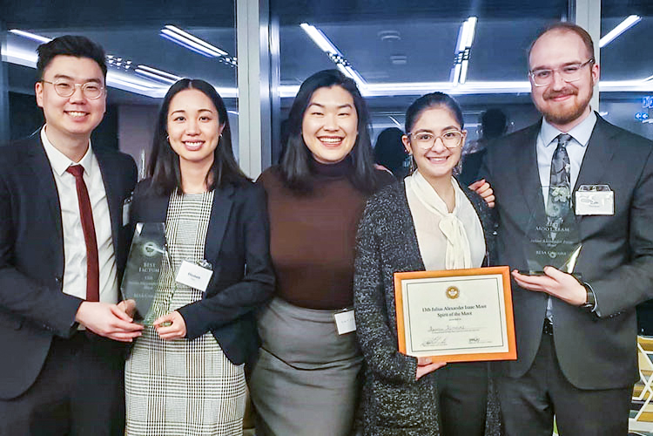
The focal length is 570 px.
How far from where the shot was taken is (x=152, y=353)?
1.88 m

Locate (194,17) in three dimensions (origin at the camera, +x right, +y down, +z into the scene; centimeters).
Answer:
(-74, -112, 320)

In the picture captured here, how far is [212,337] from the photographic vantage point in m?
1.88

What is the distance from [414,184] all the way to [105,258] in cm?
107

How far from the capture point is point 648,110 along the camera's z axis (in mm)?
2955

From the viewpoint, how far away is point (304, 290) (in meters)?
1.99

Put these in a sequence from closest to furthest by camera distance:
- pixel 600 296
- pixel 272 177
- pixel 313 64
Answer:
1. pixel 600 296
2. pixel 272 177
3. pixel 313 64

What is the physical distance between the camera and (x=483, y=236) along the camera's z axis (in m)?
1.90

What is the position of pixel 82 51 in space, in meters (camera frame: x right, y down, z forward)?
(-0.82, -0.56, 1.90)

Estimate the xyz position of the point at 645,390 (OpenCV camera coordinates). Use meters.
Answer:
(1.61, 0.87, 2.87)

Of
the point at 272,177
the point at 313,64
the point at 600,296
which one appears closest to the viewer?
the point at 600,296

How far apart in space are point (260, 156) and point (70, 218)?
1213 mm

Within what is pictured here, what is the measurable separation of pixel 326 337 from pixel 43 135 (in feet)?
3.86

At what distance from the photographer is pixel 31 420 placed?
5.81ft

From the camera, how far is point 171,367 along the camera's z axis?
6.12 ft

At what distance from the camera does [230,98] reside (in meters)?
2.90

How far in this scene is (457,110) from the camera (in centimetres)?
192

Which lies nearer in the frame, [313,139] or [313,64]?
[313,139]

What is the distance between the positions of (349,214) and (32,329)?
3.61ft

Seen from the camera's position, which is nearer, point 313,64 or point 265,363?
point 265,363

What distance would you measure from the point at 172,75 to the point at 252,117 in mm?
673

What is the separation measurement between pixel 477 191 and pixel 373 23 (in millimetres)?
1610
